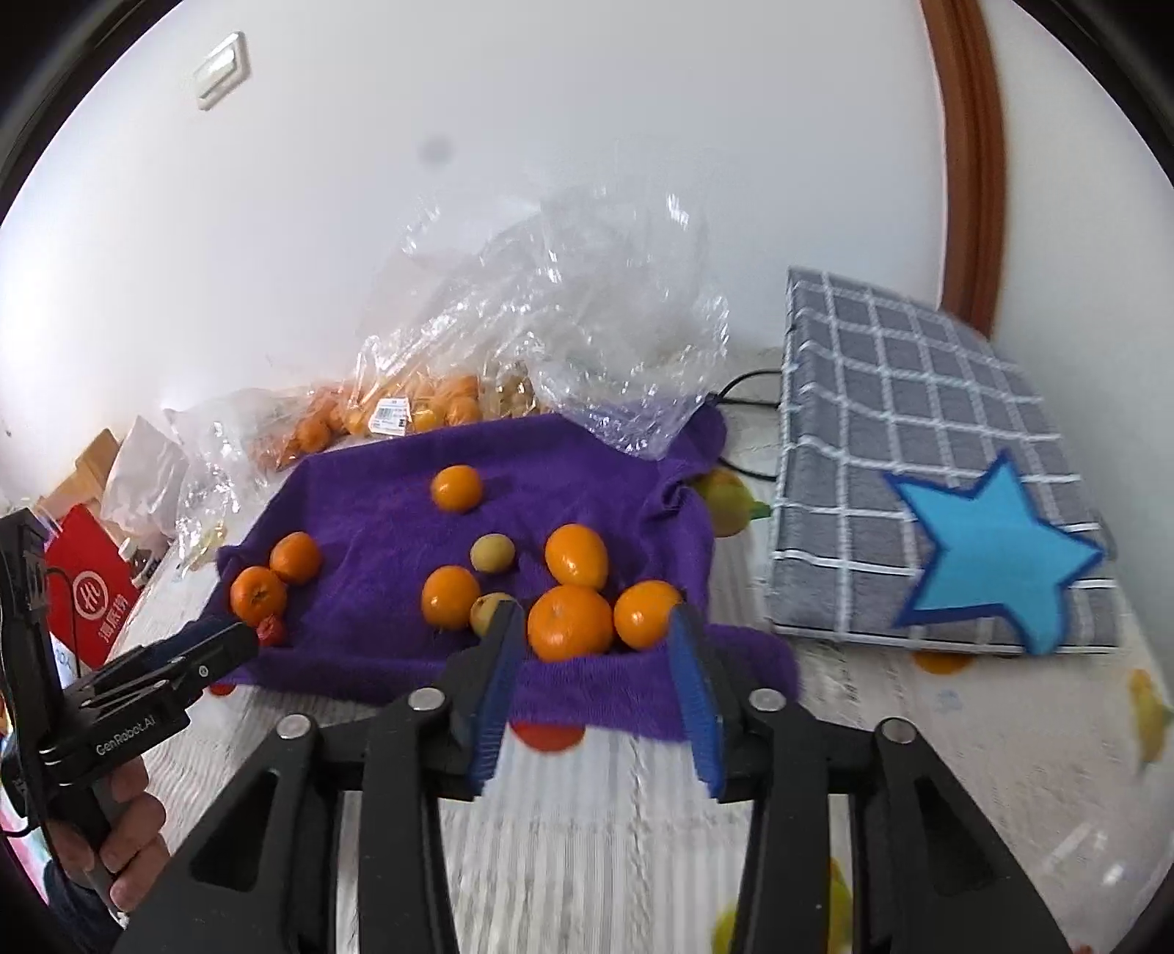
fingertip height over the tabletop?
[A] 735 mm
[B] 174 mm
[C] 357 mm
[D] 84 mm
D

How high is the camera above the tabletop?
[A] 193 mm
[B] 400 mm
A

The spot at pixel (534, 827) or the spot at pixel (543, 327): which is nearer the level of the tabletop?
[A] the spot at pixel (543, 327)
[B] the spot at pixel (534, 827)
B

